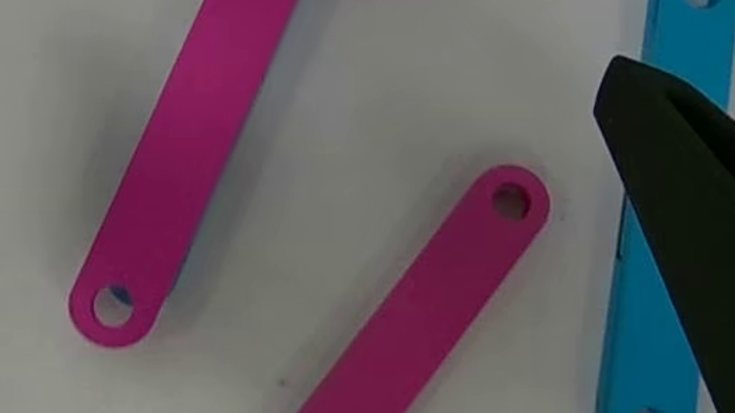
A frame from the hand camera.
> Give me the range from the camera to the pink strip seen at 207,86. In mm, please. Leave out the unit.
205
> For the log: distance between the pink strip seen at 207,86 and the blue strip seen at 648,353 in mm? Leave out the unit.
112
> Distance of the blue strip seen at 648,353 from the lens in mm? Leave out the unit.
216
